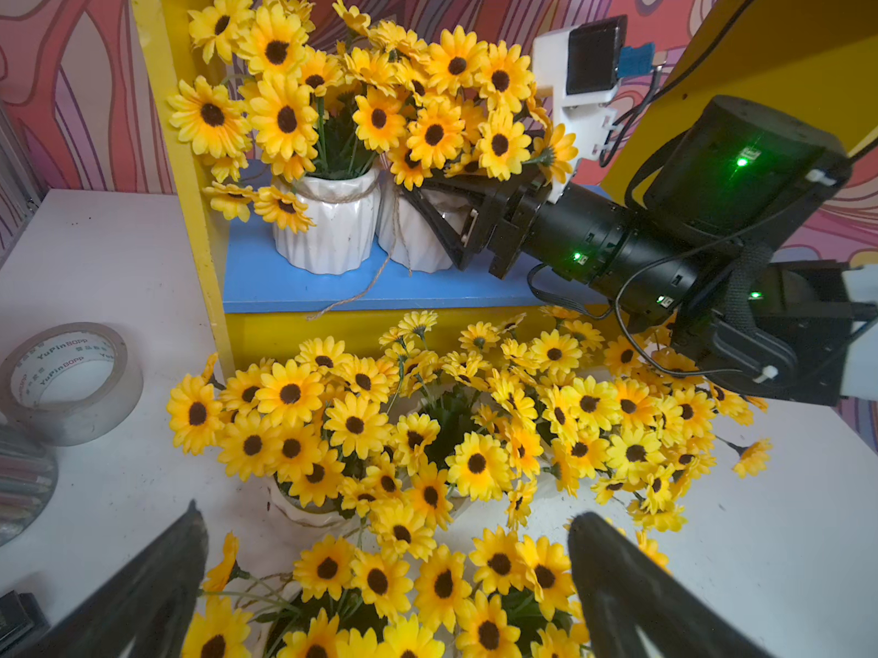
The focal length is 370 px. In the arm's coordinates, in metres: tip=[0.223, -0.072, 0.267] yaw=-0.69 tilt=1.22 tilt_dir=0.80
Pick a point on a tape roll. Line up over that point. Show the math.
Tape roll: pixel (69, 381)
Spot straight below the gripper: (332, 609)
Error right in the picture: about -0.266 m
Error up in the picture: about 0.181 m
Picture right, in the arm's axes = (cos(yaw), sin(yaw)) = (cos(-0.69), sin(-0.69)) = (0.771, -0.637)
Picture up, in the arm's axes = (-sin(yaw), cos(yaw)) = (0.637, 0.771)
Move = error right * picture right + error up * picture up = -0.266 * (0.771, -0.637) + 0.181 * (0.637, 0.771) = (-0.090, 0.309) m
New position = tip + move = (0.223, -0.072) + (-0.090, 0.309) = (0.133, 0.237) m
Length of the move = sqrt((-0.090)^2 + 0.309^2) = 0.322 m
Already lined up (within 0.02 m)? 0.322 >= 0.02, so no
